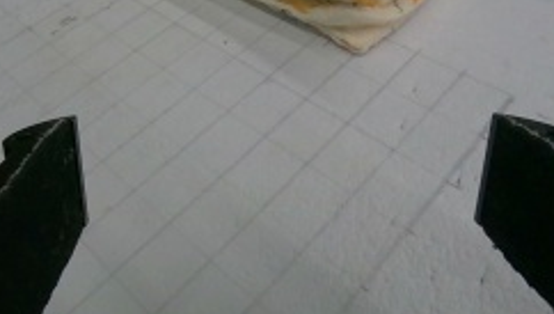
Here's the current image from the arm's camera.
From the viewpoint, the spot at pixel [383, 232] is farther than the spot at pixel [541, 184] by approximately 0.070 metres.
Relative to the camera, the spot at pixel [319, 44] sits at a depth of 0.211 metres.
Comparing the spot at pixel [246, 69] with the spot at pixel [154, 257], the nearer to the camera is the spot at pixel [154, 257].
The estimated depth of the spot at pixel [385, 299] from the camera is 0.145 metres.
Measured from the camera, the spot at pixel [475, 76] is 0.195 metres away.
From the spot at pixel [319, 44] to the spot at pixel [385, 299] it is 0.109 metres.
